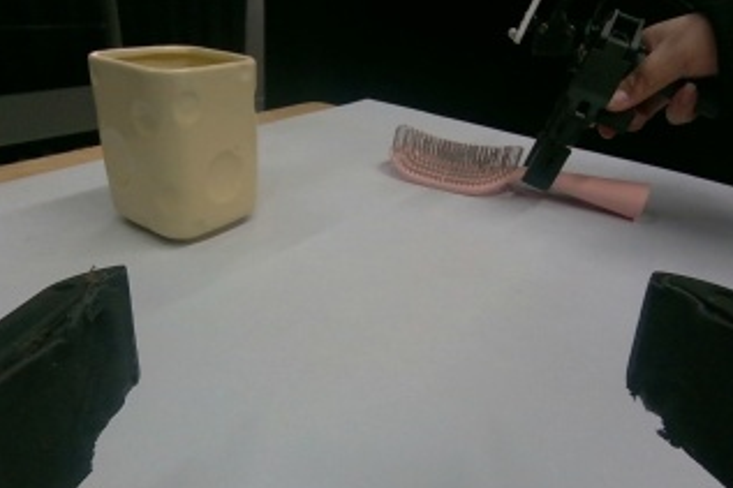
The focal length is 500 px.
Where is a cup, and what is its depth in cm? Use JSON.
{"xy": [174, 91], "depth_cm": 27.8}
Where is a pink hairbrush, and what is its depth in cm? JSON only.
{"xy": [445, 165], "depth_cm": 46.7}
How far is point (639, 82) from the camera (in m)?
0.373
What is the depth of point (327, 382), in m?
0.232
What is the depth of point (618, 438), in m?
0.215
